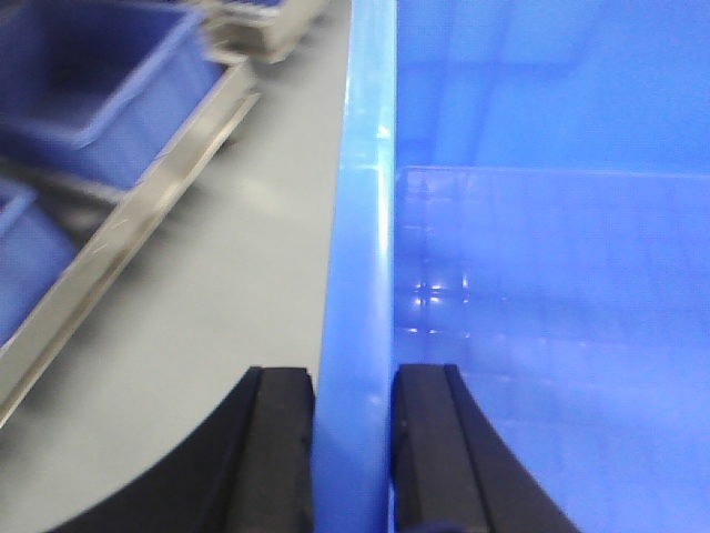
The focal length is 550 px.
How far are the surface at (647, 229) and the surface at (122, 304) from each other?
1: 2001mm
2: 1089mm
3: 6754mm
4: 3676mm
2
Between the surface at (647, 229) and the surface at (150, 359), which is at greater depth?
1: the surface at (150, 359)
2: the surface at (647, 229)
1
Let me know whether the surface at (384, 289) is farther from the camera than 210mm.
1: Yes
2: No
2
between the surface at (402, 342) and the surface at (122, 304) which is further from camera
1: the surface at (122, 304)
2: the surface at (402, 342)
1
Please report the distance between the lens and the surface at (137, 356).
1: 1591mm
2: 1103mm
2
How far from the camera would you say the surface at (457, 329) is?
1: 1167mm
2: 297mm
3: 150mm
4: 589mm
2
